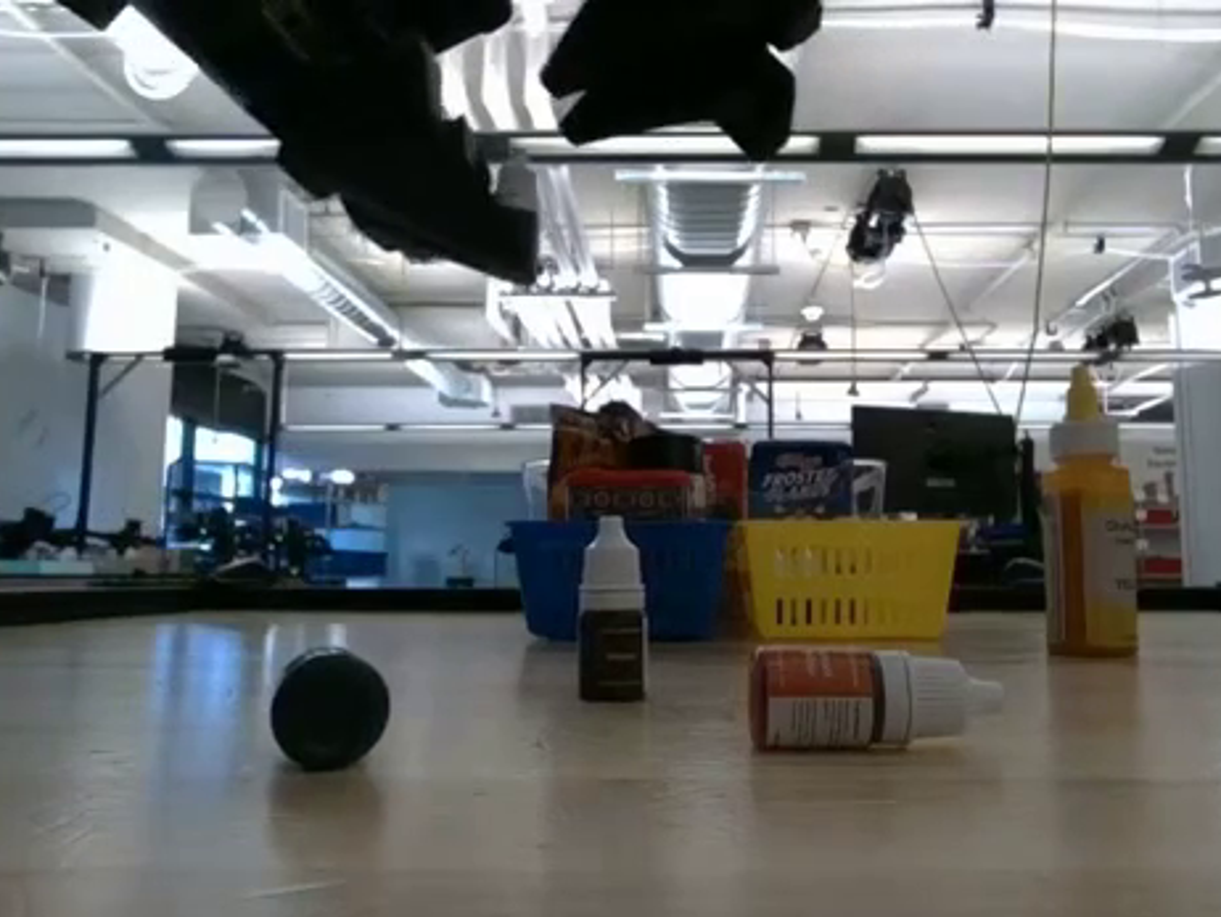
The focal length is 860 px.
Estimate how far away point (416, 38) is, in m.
0.285
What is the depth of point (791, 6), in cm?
32.6
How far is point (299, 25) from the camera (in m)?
0.262
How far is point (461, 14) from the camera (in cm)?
34.2
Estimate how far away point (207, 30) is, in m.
0.232
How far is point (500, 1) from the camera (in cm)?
34.8
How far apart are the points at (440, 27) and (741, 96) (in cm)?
12.3
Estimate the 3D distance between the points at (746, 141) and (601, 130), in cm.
9.7
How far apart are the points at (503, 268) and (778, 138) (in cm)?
14.4
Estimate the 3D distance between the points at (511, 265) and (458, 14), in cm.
10.4
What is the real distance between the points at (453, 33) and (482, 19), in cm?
1.3
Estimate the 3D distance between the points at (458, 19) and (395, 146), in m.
0.081
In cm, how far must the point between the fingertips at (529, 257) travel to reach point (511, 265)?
1.3
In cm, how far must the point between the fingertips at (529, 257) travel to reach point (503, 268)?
1.6
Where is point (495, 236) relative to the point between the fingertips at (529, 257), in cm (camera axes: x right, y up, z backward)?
-0.9, 0.3, 1.6
